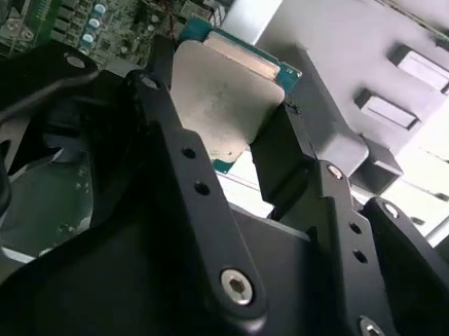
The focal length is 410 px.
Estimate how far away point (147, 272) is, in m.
0.067
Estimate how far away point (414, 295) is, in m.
0.092
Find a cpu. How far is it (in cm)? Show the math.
Pixel: (221, 101)
Edges: (173, 57), (262, 124)
Size in pixels = √((262 − 173)² + (124 − 57)²) = 111 px
Physical size ≈ 4.1 cm
Distance = focal length × physical size / size in pixels = 410 × 4.1 / 111 = 15.1 cm
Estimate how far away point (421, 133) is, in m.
0.390
